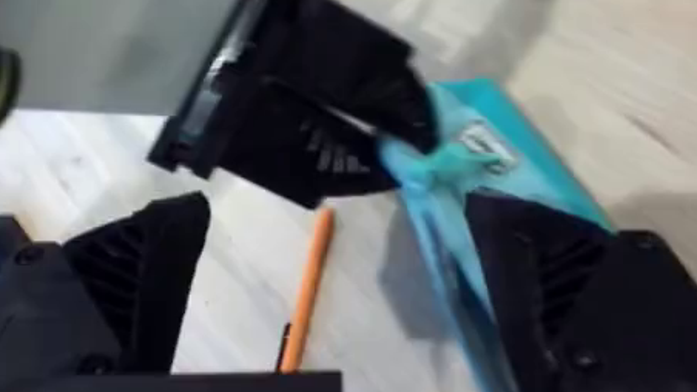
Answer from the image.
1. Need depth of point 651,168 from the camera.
Looking through the camera, point 651,168 is about 0.303 m away.
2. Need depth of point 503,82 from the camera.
Looking through the camera, point 503,82 is about 0.336 m away.
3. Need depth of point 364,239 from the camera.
Looking through the camera, point 364,239 is about 0.371 m away.
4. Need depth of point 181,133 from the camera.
Looking through the camera, point 181,133 is about 0.224 m away.
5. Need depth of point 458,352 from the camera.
Looking through the camera, point 458,352 is about 0.345 m away.
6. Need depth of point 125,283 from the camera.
Looking through the camera, point 125,283 is about 0.142 m away.
